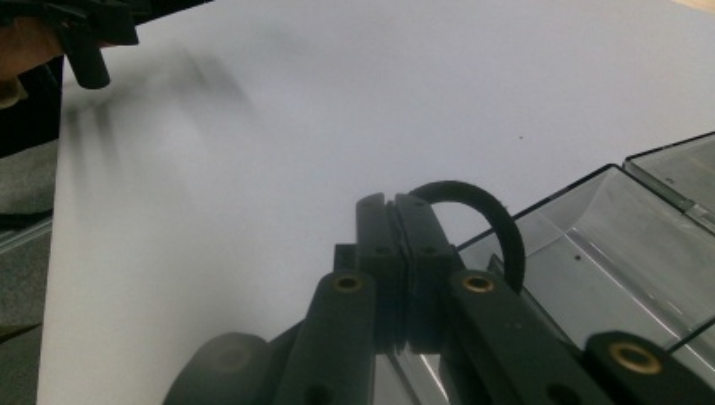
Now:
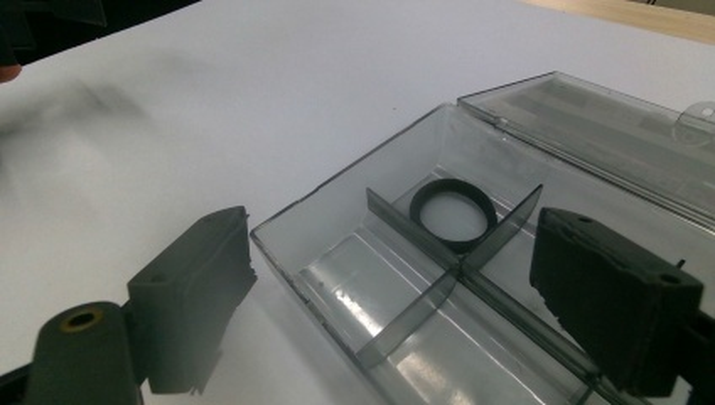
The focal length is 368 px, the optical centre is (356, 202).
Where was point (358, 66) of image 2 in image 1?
[480, 74]
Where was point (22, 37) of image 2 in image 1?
[143, 8]
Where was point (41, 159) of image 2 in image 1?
[144, 132]
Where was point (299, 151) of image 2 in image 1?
[405, 172]
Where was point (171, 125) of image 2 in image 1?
[270, 115]
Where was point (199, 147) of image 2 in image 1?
[297, 147]
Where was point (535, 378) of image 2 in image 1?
out of view
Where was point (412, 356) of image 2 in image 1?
out of view
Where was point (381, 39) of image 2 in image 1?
[510, 42]
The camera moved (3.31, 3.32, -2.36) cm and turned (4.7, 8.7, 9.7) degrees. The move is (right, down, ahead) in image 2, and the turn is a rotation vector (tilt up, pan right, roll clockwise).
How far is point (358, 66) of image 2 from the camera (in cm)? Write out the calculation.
Same point in image 1: (480, 74)
Lens distortion: small
Corrected for the turn = (480, 74) rotated by (-4.7, -8.7, -9.7) degrees = (399, 97)
Disparity in x = 399 − 358 = 41 px
Pixels from centre = 399 − 356 = 43 px
Depth = (focal length × move right − pixels from centre × move ahead) ÷ disparity = (368 × 3.31 − 43 × (-2.36)) ÷ 41 = (1218.08 − (-101.48)) ÷ 41 = 1319.56 ÷ 41 = 32.2 cm
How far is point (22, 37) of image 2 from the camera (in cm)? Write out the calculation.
Same point in image 1: (143, 8)
Lens distortion: small
Corrected for the turn = (143, 8) rotated by (-4.7, -8.7, -9.7) degrees = (40, 71)
Disparity in y = 71 − 37 = 34 px
Pixels from centre = 71 − 202 = -131 px
Depth = (focal length × move down − pixels from centre × move ahead) ÷ disparity = (368 × 3.32 − (-131) × (-2.36)) ÷ 34 = (1221.76 − 309.16) ÷ 34 = 912.6 ÷ 34 = 26.8 cm
